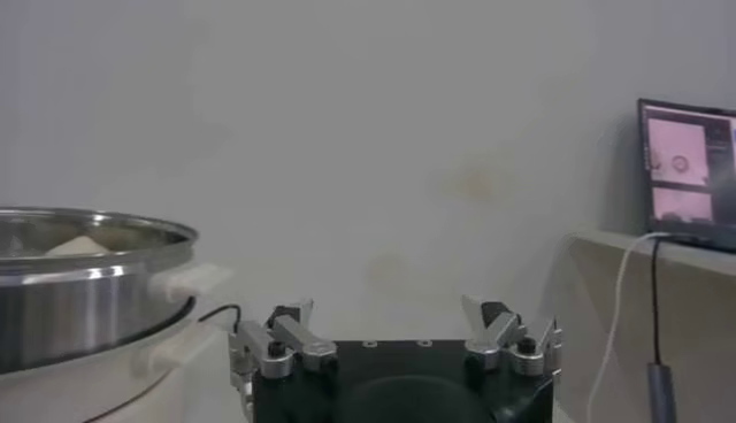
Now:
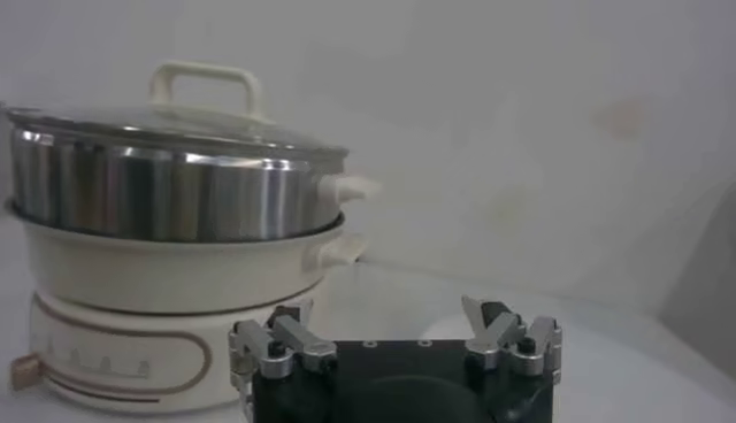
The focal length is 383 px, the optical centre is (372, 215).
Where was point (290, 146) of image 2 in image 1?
[121, 252]
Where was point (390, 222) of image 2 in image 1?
[279, 286]
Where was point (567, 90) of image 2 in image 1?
[435, 159]
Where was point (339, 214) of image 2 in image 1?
[197, 303]
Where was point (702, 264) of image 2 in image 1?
[556, 309]
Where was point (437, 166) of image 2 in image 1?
[323, 229]
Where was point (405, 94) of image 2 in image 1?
[289, 162]
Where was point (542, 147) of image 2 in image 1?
[417, 211]
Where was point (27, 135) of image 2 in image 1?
out of view
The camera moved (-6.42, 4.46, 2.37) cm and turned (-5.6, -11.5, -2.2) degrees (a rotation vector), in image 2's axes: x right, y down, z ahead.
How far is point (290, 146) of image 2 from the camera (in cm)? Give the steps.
In image 1: (121, 252)
Lens distortion: small
With the camera's turn undone = (121, 252) rotated by (5.6, 11.5, 2.2) degrees = (220, 205)
Parallax in x = 220 - 290 = -70 px
Pixels from centre = 220 - 372 = -152 px
Depth = (focal length * move right - pixels from centre * move ahead) / parallax = (383 * (-6.42) - (-152) * 2.37) / (-70) = (-2458.86 - (-360.24)) / (-70) = -2098.62 / (-70) = 30.0 cm
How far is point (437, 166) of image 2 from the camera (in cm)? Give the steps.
In image 1: (323, 229)
Lens distortion: small
With the camera's turn undone = (323, 229) rotated by (5.6, 11.5, 2.2) degrees = (400, 191)
Parallax in x = 400 - 437 = -37 px
Pixels from centre = 400 - 372 = 28 px
Depth = (focal length * move right - pixels from centre * move ahead) / parallax = (383 * (-6.42) - 28 * 2.37) / (-37) = (-2458.86 - 66.36) / (-37) = -2525.22 / (-37) = 68.2 cm
